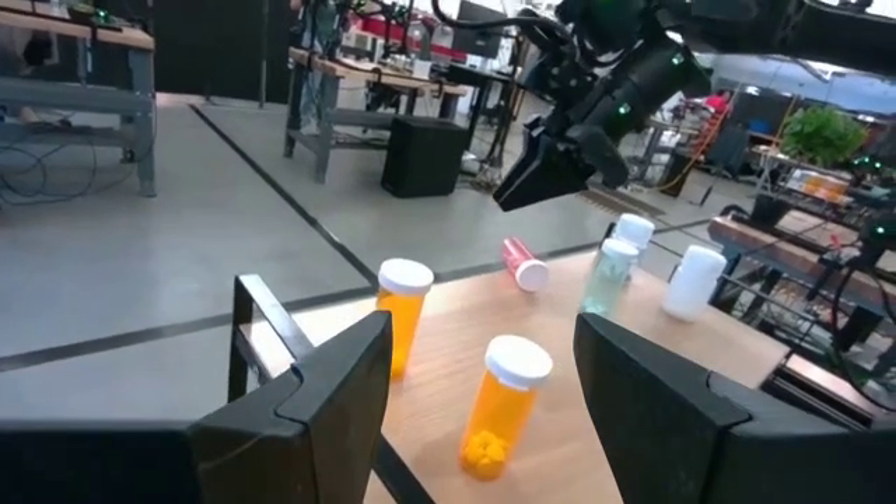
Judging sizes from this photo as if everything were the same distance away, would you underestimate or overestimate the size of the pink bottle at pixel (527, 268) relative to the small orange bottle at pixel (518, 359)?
Underestimate
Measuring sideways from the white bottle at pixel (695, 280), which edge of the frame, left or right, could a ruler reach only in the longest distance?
Left
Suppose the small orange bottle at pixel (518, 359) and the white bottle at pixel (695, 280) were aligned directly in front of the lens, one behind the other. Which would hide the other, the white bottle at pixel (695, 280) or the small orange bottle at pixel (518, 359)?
The small orange bottle
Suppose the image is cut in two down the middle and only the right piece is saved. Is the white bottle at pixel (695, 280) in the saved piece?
Yes
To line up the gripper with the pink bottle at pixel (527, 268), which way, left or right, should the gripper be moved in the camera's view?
Right
